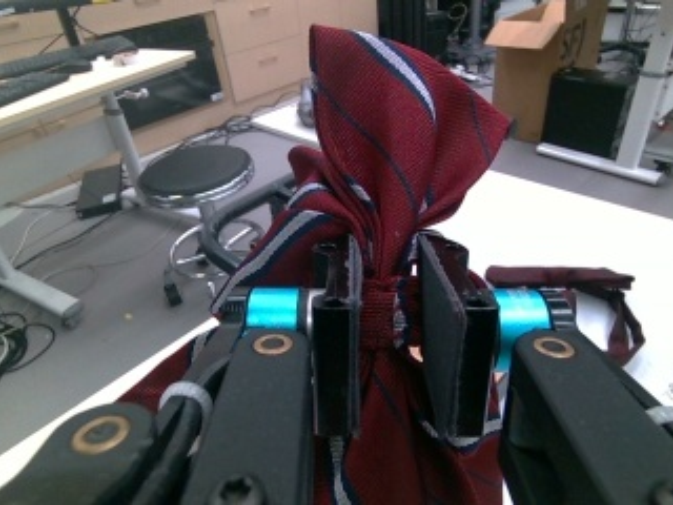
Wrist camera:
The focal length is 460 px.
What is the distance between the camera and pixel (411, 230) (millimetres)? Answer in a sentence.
From the viewpoint of this photo, pixel (411, 230) is 94 millimetres away.
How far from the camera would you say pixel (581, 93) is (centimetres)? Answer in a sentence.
Seen from the camera, pixel (581, 93) lies at a depth of 185.4 centimetres.
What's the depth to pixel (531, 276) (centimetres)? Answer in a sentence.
From the lens, pixel (531, 276) is about 39.5 centimetres away.
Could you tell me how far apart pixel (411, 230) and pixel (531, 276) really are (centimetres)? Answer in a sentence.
The vector from pixel (411, 230) to pixel (531, 276) has a length of 34.0 centimetres.
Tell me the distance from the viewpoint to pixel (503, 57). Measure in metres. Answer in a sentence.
Pixel (503, 57) has a depth from the camera of 2.014 metres.
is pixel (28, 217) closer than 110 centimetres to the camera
no
